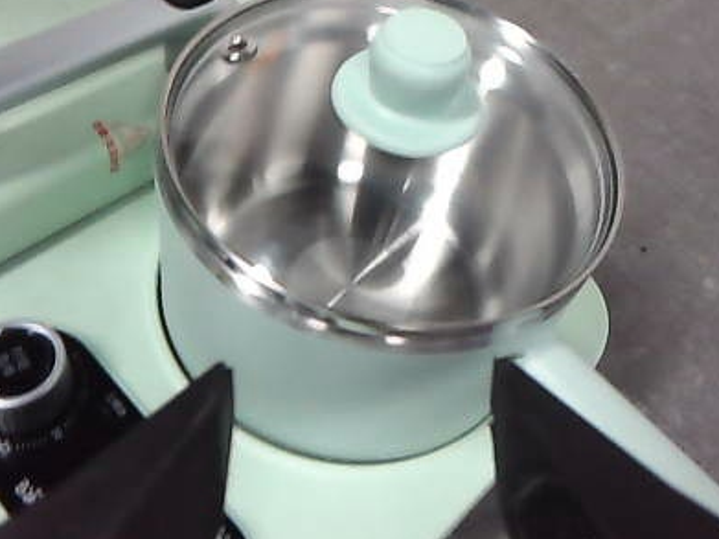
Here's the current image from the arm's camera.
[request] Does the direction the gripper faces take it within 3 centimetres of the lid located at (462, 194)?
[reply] no
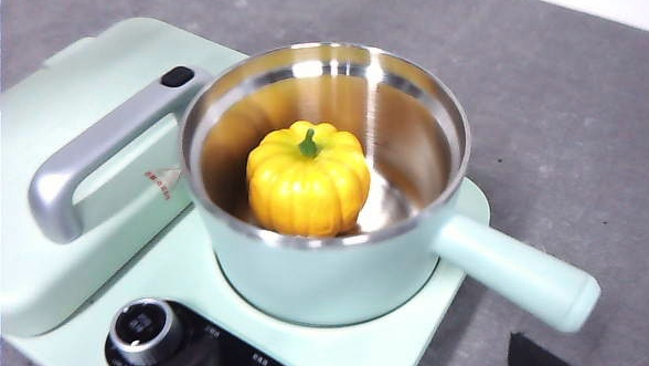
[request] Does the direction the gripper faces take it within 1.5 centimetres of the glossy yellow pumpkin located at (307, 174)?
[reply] no
